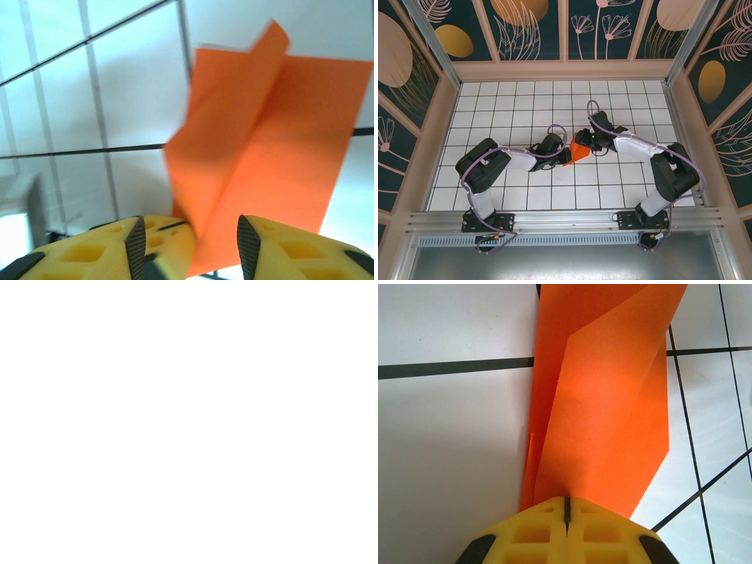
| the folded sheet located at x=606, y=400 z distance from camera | 9 centimeters |
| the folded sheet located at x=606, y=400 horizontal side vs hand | Right |
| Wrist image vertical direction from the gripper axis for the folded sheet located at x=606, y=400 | Up |
